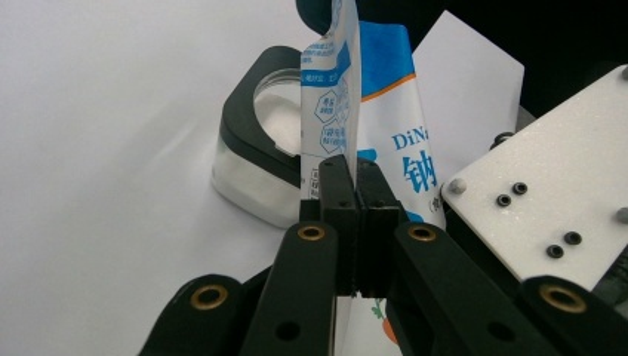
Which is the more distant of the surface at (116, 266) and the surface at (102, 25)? From the camera's viewpoint, the farther of the surface at (116, 266) and the surface at (102, 25) is the surface at (102, 25).
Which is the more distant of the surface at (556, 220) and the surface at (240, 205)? From the camera's viewpoint, the farther of the surface at (556, 220) and the surface at (240, 205) is the surface at (240, 205).
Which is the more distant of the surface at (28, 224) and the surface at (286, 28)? From the camera's viewpoint, the farther of the surface at (28, 224) and the surface at (286, 28) is the surface at (286, 28).
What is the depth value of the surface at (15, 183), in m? The camera sees the surface at (15, 183) at a depth of 0.181 m.
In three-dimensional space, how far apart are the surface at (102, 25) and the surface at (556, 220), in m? In the real scene, the surface at (102, 25) and the surface at (556, 220) are separated by 0.306 m, point to point.
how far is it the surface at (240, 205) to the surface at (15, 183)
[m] Between the surface at (240, 205) and the surface at (15, 183), the distance is 0.126 m.
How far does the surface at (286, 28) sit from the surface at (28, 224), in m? Measured point to point, the surface at (28, 224) and the surface at (286, 28) are 0.253 m apart.
